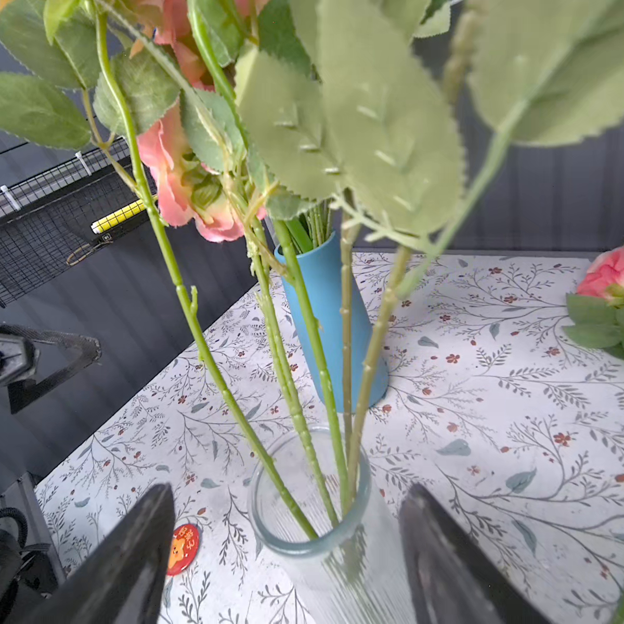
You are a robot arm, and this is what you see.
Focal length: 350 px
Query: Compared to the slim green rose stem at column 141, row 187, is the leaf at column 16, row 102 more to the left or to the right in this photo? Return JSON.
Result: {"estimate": "left"}
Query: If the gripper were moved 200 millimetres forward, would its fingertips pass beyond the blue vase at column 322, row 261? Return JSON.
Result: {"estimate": false}
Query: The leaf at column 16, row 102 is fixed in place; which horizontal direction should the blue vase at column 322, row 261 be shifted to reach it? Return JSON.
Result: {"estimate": "left"}
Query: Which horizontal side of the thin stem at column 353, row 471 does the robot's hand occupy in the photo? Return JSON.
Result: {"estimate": "left"}
